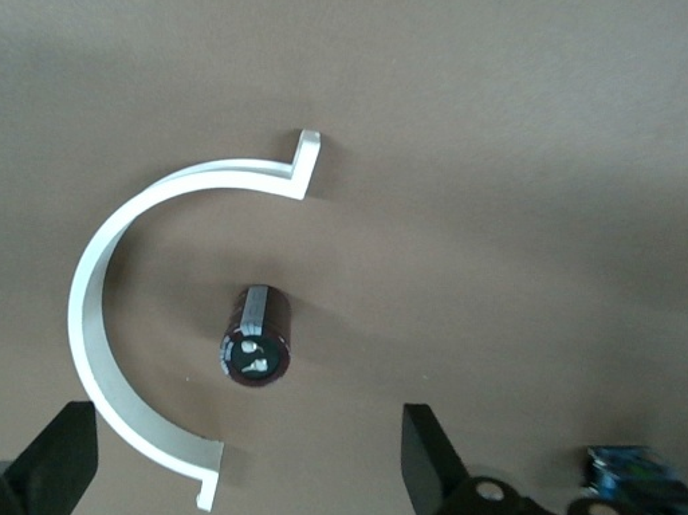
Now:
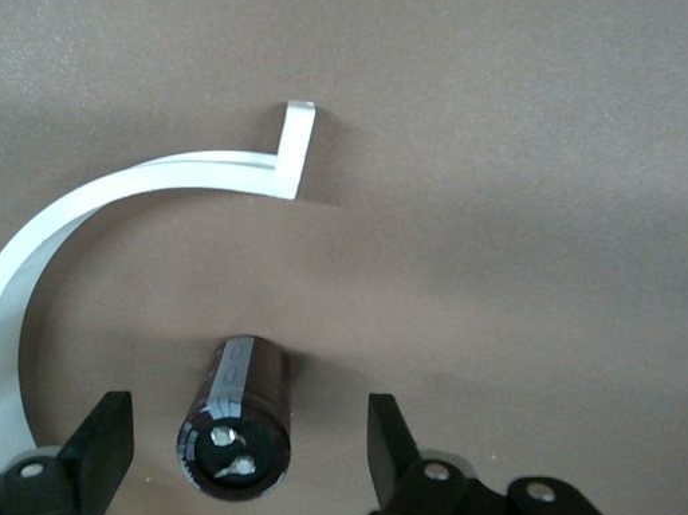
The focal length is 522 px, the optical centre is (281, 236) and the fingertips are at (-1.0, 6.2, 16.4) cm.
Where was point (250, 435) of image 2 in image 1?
[266, 347]
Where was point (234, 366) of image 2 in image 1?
[255, 304]
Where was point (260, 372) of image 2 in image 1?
[273, 309]
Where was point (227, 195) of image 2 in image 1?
[254, 189]
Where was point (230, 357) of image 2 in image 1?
[252, 298]
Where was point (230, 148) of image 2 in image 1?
[258, 157]
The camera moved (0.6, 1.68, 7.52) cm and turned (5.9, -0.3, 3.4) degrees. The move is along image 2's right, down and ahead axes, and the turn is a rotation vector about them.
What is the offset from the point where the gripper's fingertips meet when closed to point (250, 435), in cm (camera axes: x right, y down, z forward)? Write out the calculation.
Same point in image 1: (266, 347)
Lens distortion: small
Without the rotation = (266, 347) rotated by (-5.9, 0.3, -3.4) degrees = (277, 405)
Shift in y = 405 − 435 = -30 px
Pixels from centre = 405 − 236 = 169 px
Depth = (focal length × move down − pixels from centre × move ahead) / shift = (522 × 1.68 − 169 × 7.52) / (-30) = (876.96 − 1270.88) / (-30) = -393.92 / (-30) = 13.1 cm
Right of the camera = (x − centre x) × depth / focal length = (250 − 281) × 13.1 / 522 = -0.8 cm
Down from the camera = (y − centre y) × depth / focal length = (435 − 236) × 13.1 / 522 = 5.0 cm
Offset = (right, down, depth) − fingertips = (-0.8, 5.0, 13.1) − (-1.0, 6.2, 16.4) = (0.2, -1.2, -3.3) cm
If I closed now, would that point be between the fingertips? maybe
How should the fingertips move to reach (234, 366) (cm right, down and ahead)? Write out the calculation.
Same point in image 1: (255, 304)
Lens distortion: small
Without the rotation = (255, 304) rotated by (-5.9, 0.3, -3.4) degrees = (263, 361)
Shift in x = 263 − 234 = 29 px
Pixels from centre = 263 − 281 = -18 px
Depth = (focal length × move right − pixels from centre × move ahead) / shift = (522 × 0.6 − (-18) × 7.52) / 29 = (313.2 − (-135.36)) / 29 = 448.56 / 29 = 15.5 cm
Right of the camera = (x − centre x) × depth / focal length = (234 − 281) × 15.5 / 522 = -1.4 cm
Down from the camera = (y − centre y) × depth / focal length = (366 − 236) × 15.5 / 522 = 3.9 cm
Offset = (right, down, depth) − fingertips = (-1.4, 3.9, 15.5) − (-1.0, 6.2, 16.4) = (-0.4, -2.3, -0.9) cm
If I closed now, would that point be between the fingertips? no
